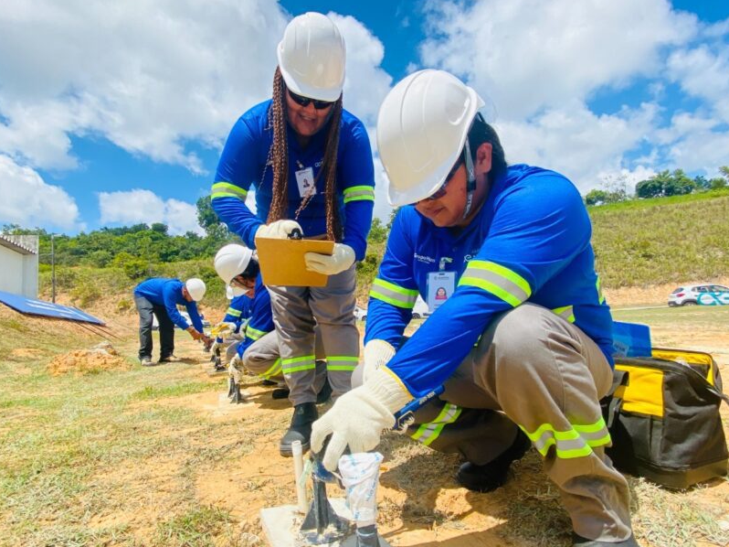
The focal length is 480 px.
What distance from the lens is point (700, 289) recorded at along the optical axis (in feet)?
68.3

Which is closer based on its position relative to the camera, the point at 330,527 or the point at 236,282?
the point at 330,527

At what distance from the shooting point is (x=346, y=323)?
2647mm

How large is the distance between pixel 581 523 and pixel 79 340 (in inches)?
506

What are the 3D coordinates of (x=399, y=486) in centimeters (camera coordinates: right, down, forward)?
(14, 86, 196)

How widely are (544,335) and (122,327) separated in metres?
19.5

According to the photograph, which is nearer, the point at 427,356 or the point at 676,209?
the point at 427,356

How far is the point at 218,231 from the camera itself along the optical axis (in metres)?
48.1

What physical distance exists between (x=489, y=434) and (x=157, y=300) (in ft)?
24.7

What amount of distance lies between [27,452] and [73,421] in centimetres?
78

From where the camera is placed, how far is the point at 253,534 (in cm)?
158

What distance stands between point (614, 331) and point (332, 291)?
1.40 m

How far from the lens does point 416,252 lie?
195 cm

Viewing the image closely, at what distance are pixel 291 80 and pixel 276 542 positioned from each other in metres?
2.00

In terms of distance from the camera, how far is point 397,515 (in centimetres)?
172

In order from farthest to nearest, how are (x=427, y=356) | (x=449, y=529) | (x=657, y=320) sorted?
(x=657, y=320) → (x=449, y=529) → (x=427, y=356)

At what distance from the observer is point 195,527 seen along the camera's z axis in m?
1.59

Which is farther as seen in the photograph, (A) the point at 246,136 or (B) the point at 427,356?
(A) the point at 246,136

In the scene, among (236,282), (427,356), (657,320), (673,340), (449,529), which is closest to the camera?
(427,356)

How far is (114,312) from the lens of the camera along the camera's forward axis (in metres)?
22.9

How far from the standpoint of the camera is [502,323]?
137 cm

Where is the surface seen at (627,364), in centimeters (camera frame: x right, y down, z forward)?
(104, 36, 195)

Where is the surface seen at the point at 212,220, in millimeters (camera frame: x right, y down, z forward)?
(-17985, -6193, 56645)
